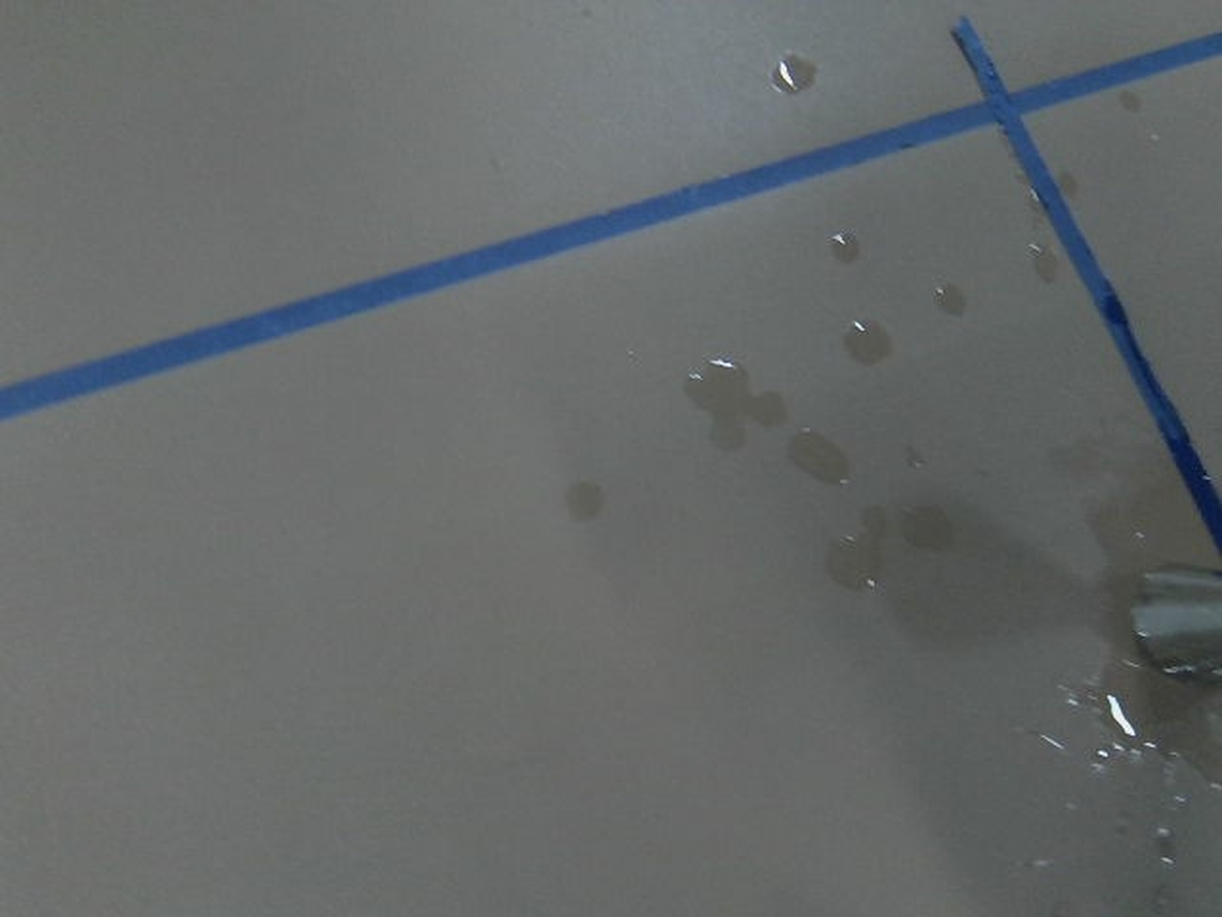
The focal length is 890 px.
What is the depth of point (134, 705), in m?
0.249
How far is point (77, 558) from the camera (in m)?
0.255
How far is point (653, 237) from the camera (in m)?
0.308
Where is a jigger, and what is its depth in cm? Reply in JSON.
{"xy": [1184, 623], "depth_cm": 30.4}
